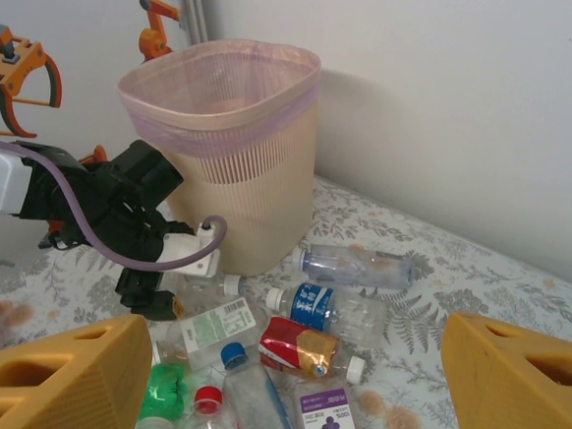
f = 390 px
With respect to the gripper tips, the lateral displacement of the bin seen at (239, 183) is 7.2 cm left.
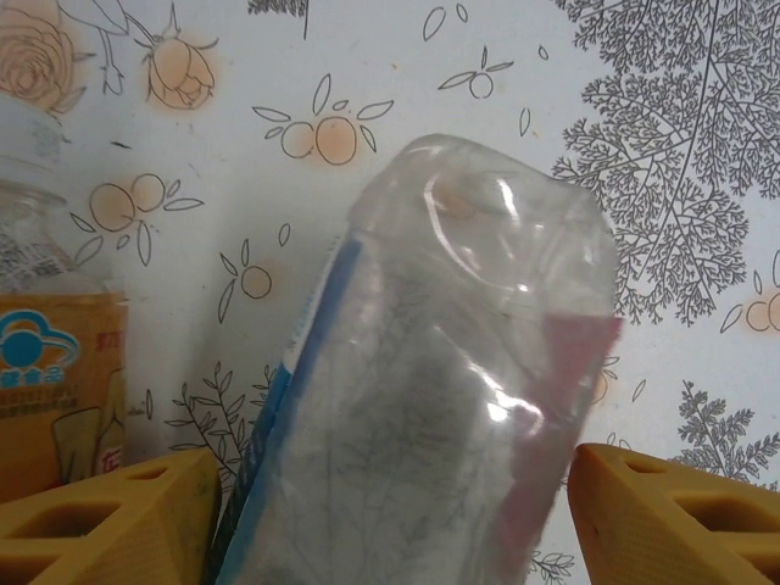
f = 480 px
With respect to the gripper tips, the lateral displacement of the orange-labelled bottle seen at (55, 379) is 6.0 cm left.
